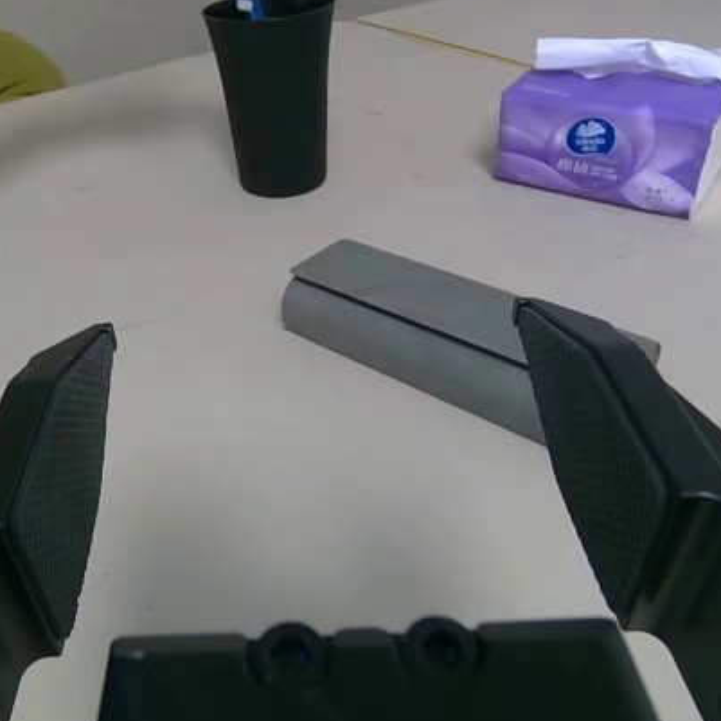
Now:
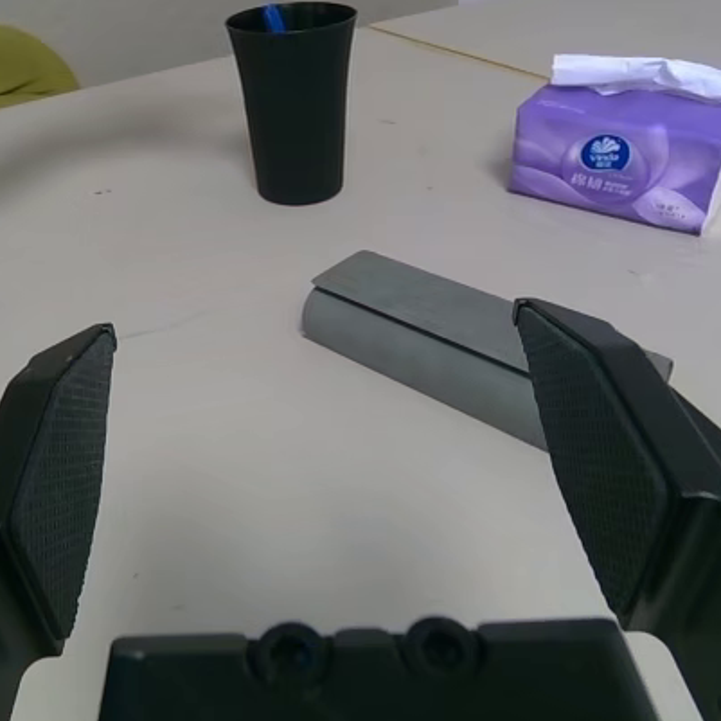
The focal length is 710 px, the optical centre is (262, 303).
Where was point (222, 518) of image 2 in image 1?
[196, 515]
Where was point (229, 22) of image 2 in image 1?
[206, 11]
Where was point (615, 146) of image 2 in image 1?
[601, 129]
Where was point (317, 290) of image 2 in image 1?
[296, 280]
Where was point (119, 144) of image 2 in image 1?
[101, 141]
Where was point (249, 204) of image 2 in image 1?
[230, 197]
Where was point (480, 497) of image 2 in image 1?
[464, 488]
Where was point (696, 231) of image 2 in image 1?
[685, 214]
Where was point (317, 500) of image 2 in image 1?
[295, 495]
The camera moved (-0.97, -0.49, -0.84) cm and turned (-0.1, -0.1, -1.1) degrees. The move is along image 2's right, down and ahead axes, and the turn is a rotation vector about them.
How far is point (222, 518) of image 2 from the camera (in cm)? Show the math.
Match in image 1: (196, 515)
Lens distortion: small
With the camera's turn undone = (196, 515) rotated by (0.1, 0.1, 1.1) degrees = (193, 512)
Shift in x = 193 - 222 = -29 px
Pixels from centre = 193 - 262 = -69 px
Depth = (focal length * move right - pixels from centre * move ahead) / shift = (710 * (-0.97) - (-69) * (-0.84)) / (-29) = (-688.7 - 57.96) / (-29) = -746.66 / (-29) = 25.7 cm
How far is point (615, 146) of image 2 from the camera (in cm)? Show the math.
Match in image 1: (601, 129)
Lens distortion: small
With the camera's turn undone = (601, 129) rotated by (0.1, 0.1, 1.1) degrees = (606, 134)
Shift in y = 134 - 146 = -12 px
Pixels from centre = 134 - 303 = -169 px
Depth = (focal length * move down - pixels from centre * move ahead) / shift = (710 * (-0.49) - (-169) * (-0.84)) / (-12) = (-347.9 - 141.96) / (-12) = -489.86 / (-12) = 40.8 cm
